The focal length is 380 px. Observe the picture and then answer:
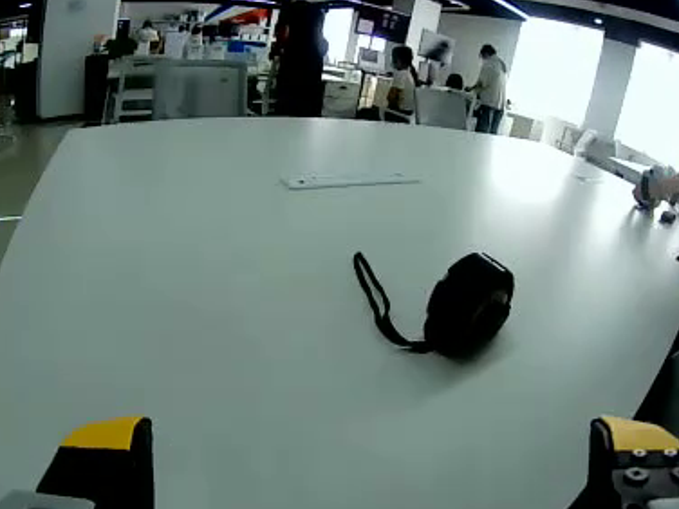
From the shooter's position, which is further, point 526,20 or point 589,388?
point 526,20

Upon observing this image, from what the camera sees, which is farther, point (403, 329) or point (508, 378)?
point (403, 329)

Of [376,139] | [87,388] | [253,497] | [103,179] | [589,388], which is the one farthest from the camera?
[376,139]

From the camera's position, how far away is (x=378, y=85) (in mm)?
3704

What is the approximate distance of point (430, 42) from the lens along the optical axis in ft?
13.754

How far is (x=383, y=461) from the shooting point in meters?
0.230

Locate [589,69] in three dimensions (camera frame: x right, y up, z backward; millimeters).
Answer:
(3831, 2954, -4513)

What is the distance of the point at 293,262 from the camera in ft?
1.422

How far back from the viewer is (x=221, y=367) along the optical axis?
0.933ft

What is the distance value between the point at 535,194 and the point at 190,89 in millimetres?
1495

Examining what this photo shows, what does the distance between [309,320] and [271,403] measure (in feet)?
0.336

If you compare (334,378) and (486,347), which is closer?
(334,378)

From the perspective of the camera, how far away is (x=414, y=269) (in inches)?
18.06

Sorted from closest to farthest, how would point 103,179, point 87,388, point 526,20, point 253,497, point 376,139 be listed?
1. point 253,497
2. point 87,388
3. point 103,179
4. point 376,139
5. point 526,20

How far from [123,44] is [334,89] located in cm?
213.2

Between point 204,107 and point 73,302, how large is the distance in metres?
1.515

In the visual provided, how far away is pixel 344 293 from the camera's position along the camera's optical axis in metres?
0.395

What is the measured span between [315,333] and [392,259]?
175 mm

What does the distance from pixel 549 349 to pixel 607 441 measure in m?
0.313

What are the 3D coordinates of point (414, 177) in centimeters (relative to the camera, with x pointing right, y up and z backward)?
(15.9, 16.6, -79.9)

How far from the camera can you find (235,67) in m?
1.615

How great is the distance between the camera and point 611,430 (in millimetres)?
81

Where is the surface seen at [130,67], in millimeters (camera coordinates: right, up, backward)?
(-1757, 1490, -2510)
